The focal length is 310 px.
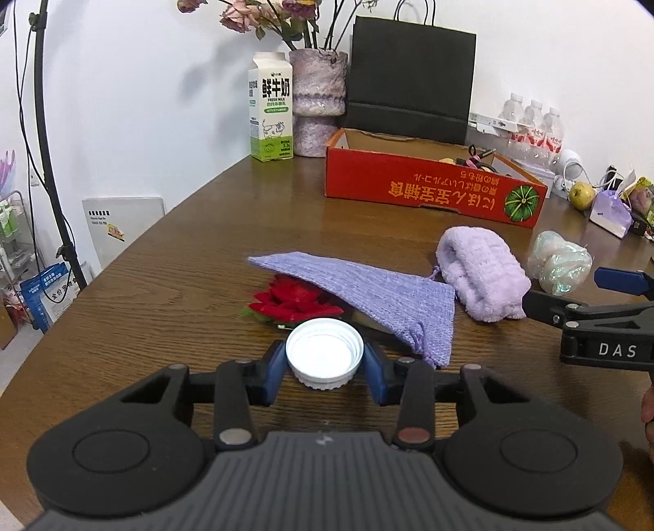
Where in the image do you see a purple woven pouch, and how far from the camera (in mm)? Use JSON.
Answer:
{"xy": [368, 297], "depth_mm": 183}

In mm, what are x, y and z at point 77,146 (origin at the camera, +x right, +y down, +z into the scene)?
(-890, -449, 747)

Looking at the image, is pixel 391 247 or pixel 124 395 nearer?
pixel 124 395

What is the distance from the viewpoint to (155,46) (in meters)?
0.574

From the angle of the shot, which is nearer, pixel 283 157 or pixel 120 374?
pixel 120 374

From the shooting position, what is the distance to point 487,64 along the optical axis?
0.530 meters

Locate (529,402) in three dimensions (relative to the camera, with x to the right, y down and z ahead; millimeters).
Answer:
(55, 35, 63)

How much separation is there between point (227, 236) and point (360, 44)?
480mm

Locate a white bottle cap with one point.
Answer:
[324,353]

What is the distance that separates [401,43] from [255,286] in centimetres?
55.7

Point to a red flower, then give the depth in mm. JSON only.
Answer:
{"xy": [290, 300], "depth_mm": 174}

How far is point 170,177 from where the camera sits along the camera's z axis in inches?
31.37

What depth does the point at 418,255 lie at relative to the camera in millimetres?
291

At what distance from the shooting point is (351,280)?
0.197 m

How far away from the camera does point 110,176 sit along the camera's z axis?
80.7cm

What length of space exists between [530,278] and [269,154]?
0.513m

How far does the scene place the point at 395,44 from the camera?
470 millimetres

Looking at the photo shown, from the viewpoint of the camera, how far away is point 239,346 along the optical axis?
18.6 cm

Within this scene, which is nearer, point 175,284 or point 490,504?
point 490,504

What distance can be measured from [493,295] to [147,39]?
98.9 centimetres
